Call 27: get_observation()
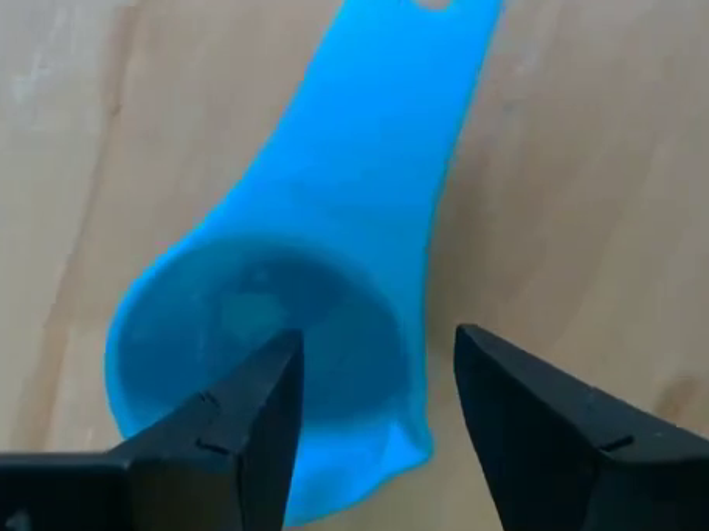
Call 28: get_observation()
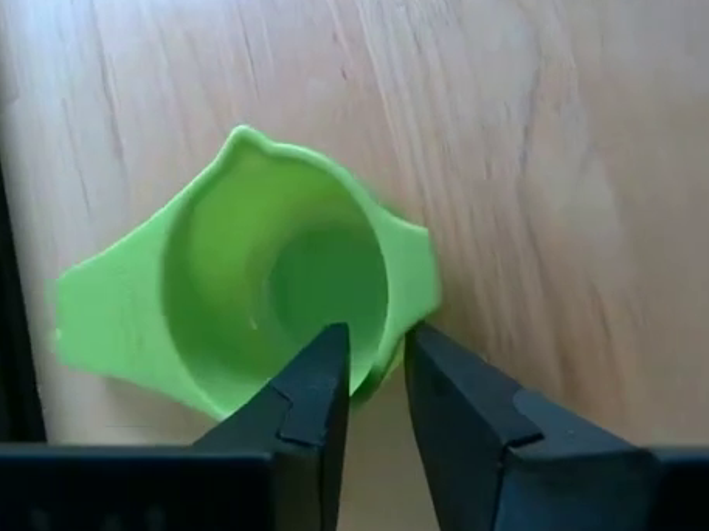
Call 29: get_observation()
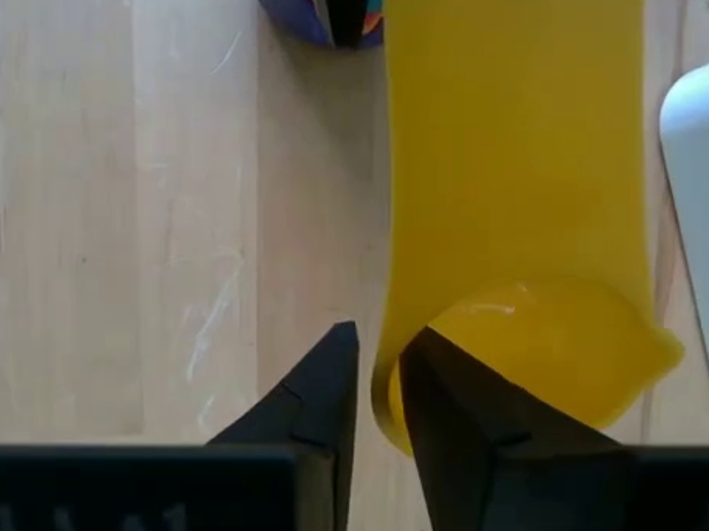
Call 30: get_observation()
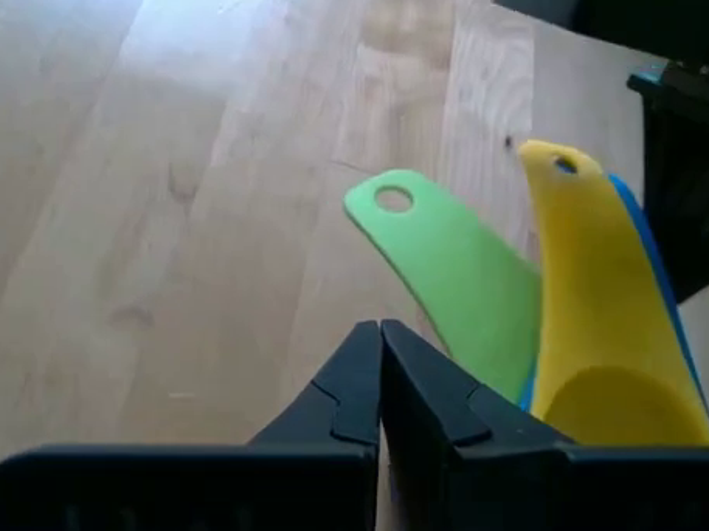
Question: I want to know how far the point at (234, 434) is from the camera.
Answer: 16.3 cm

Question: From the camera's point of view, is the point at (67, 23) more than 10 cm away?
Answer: yes

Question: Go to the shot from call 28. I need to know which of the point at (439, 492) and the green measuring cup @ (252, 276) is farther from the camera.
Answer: the green measuring cup @ (252, 276)

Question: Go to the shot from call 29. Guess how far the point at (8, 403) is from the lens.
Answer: 19.0 cm

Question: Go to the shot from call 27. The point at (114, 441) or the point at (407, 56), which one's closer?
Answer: the point at (407, 56)

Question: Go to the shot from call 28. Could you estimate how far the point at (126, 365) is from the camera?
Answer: 12.2 cm

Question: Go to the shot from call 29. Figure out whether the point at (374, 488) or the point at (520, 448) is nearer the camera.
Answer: the point at (520, 448)

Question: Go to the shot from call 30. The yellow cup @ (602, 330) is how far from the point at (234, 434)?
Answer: 11.4 cm

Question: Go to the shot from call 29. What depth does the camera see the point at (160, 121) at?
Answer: 19.1 cm

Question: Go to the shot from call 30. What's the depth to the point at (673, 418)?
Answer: 12.3 cm

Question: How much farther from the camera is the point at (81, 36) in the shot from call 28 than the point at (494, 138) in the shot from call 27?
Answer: 3.6 cm

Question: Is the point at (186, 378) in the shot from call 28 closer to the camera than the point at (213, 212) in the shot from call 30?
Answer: yes

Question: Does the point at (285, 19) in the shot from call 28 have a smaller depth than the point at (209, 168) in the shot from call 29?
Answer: yes

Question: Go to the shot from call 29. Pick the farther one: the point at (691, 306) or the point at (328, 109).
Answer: the point at (691, 306)

